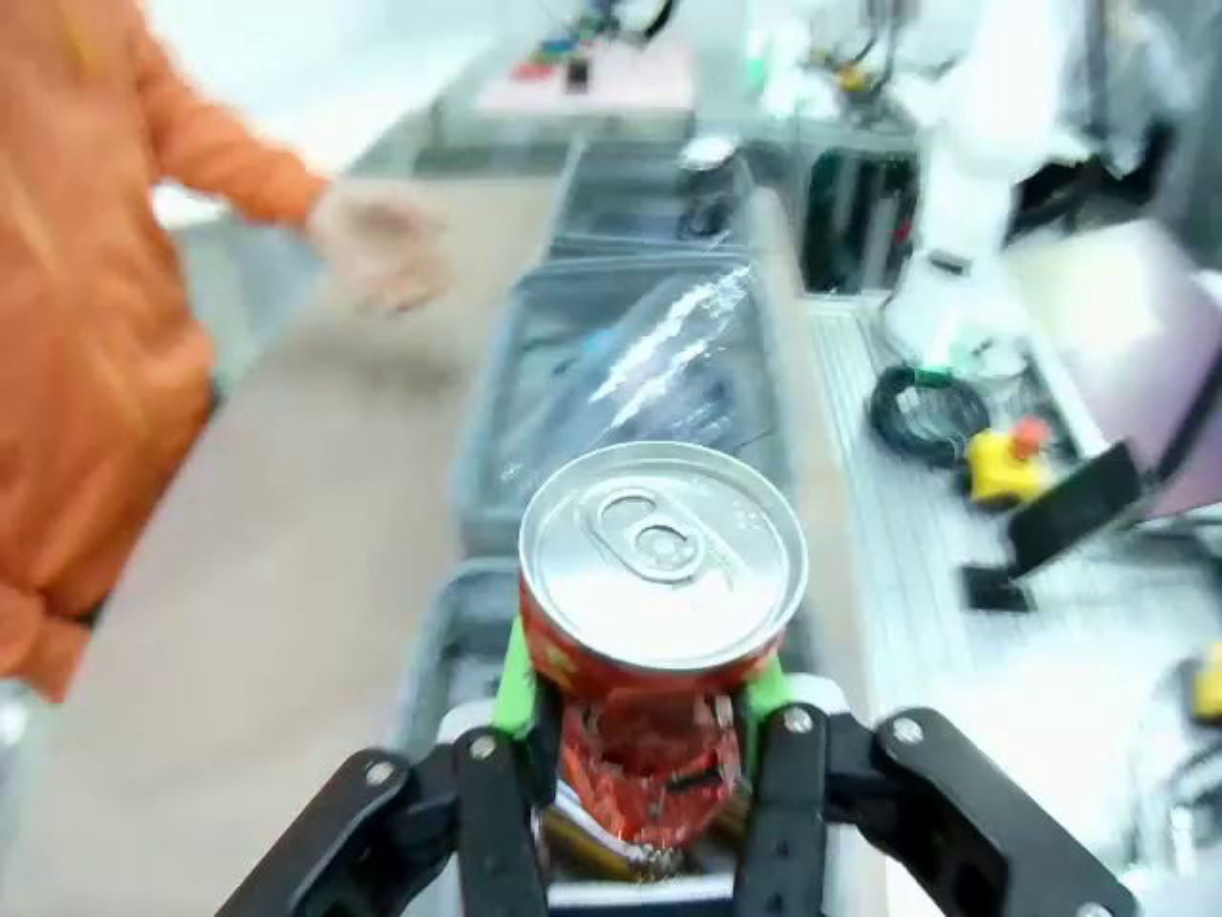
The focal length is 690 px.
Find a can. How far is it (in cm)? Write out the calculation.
Location: (659, 549)
Endpoints: (520, 575), (806, 561)
Span in the image = √((806 - 520)² + (575 - 561)²) = 286 px
Actual span ≈ 4.7 cm
Distance from the camera = focal length × actual span / span in the image = 690 × 4.7 / 286 = 11.3 cm
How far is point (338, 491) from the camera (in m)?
0.54
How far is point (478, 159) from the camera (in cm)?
303.5
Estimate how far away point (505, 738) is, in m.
0.10
